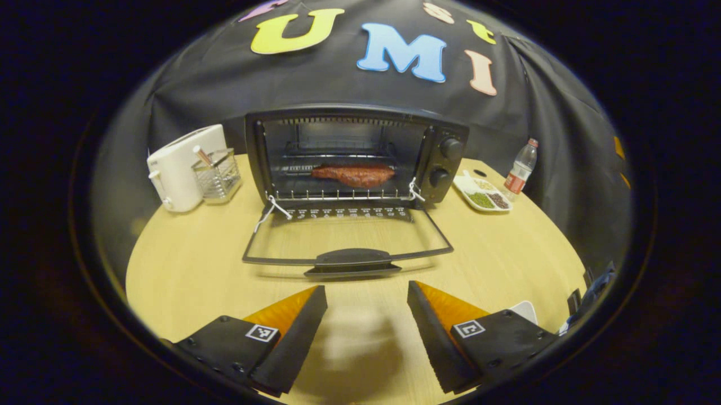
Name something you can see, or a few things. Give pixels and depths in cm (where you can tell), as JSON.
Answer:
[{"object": "food", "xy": [353, 174], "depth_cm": 29.7}, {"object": "electric oven", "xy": [354, 151]}, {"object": "white toaster", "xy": [180, 165]}]

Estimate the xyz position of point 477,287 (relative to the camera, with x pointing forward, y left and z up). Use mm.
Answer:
(204, -176, -139)

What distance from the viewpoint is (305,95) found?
47.2cm

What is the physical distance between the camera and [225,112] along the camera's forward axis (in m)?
0.415

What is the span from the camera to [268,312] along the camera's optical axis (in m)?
0.089

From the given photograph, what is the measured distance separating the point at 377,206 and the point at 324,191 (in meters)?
0.109

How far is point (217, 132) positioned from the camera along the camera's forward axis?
0.338m

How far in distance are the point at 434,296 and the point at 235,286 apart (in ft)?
0.820

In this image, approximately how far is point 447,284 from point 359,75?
2.248ft

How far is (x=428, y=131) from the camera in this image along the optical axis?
244 millimetres

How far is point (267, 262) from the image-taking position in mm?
195

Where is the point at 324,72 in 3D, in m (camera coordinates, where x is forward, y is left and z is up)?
(0.427, 0.123, 0.500)

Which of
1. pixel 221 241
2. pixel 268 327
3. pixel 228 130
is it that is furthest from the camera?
pixel 228 130

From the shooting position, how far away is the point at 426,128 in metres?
0.242

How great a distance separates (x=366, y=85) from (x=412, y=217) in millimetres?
520

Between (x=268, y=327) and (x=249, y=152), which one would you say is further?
(x=249, y=152)

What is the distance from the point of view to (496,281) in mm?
207
